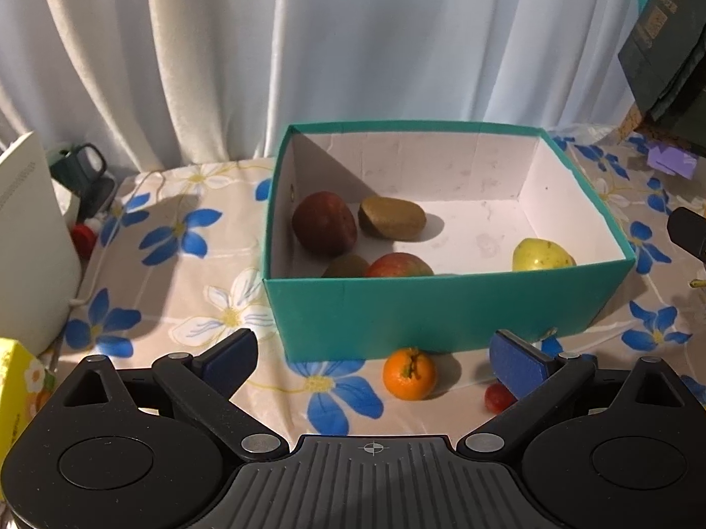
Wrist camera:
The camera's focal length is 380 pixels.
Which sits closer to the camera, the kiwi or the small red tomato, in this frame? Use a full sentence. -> In the depth comparison of the kiwi and the small red tomato, the closer one is the small red tomato.
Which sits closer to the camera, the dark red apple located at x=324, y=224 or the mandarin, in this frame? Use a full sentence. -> In the depth comparison of the dark red apple located at x=324, y=224 and the mandarin, the closer one is the mandarin.
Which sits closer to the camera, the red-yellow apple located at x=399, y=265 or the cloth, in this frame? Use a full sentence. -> In the depth comparison of the red-yellow apple located at x=399, y=265 and the cloth, the closer one is the red-yellow apple.
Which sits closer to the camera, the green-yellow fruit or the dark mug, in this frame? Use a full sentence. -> In the depth comparison of the green-yellow fruit and the dark mug, the closer one is the green-yellow fruit.
